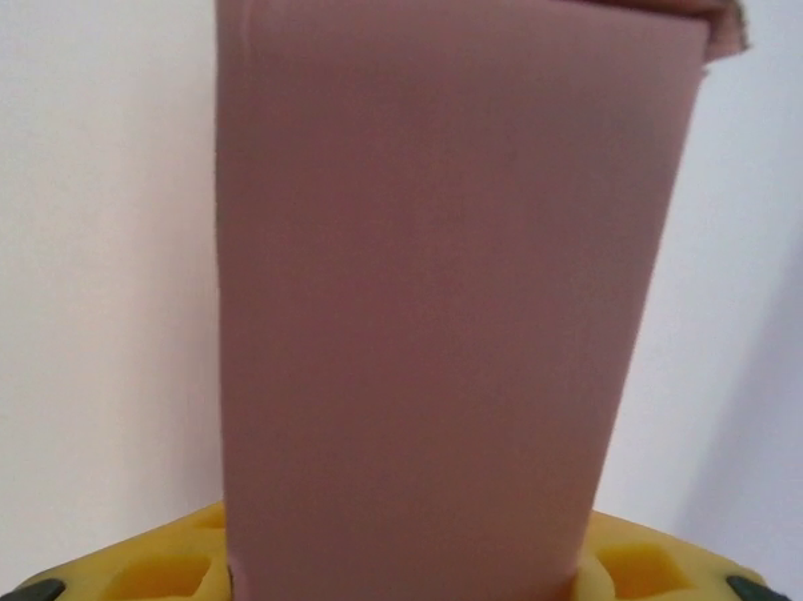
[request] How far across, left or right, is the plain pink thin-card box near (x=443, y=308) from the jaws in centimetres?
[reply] Right 0.6 centimeters
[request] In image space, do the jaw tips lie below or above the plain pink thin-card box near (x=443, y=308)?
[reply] Below
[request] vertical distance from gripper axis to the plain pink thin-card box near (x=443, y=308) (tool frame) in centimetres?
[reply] Up 5.1 centimeters
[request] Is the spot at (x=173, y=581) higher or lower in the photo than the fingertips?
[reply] Lower
